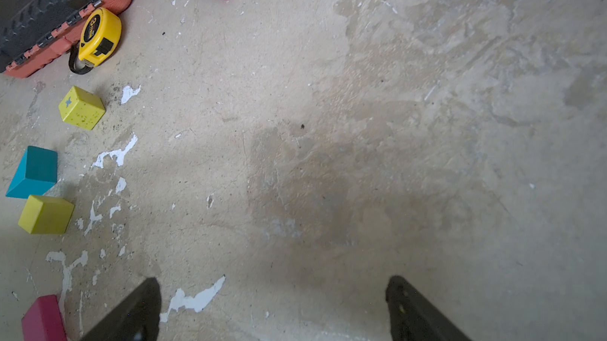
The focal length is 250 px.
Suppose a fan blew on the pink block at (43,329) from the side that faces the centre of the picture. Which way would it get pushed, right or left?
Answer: Left.
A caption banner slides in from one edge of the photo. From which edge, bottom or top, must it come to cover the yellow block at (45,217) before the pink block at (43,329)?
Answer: Top.
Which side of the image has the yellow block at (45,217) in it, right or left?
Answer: Left.
